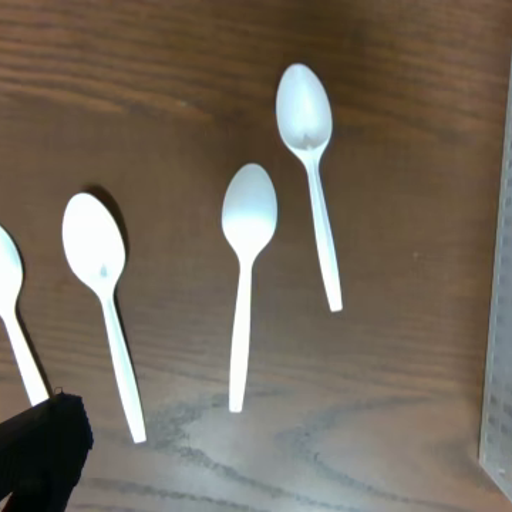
Question: Is the separation between the white utensil handle seen at [128, 391] and the tool tip below 42 centimeters?
Answer: yes

Question: The white plastic spoon seen at [248, 208] is how far from the camera? (Unit: cm)
Answer: 31.5 centimeters from the camera.

Question: Compute the lateral displacement of the white plastic spoon seen at [248, 208] from the center of the fingertips. (Unit: cm)
Answer: For the white plastic spoon seen at [248, 208]: 3.3 centimeters left.

